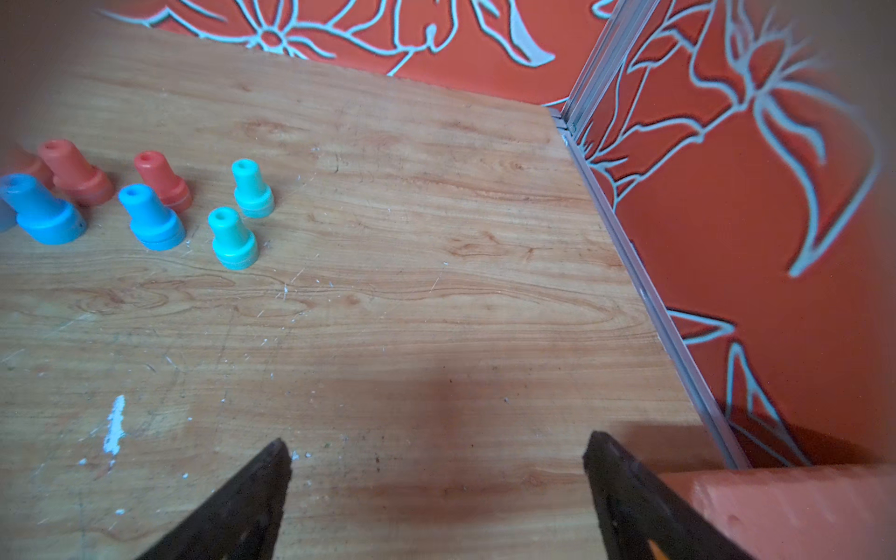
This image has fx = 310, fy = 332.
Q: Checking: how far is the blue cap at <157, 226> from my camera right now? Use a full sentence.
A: From the viewpoint of this photo, the blue cap at <157, 226> is 209 mm away.
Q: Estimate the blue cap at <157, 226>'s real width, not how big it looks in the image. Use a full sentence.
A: From the image, the width of the blue cap at <157, 226> is estimated at 25 mm.
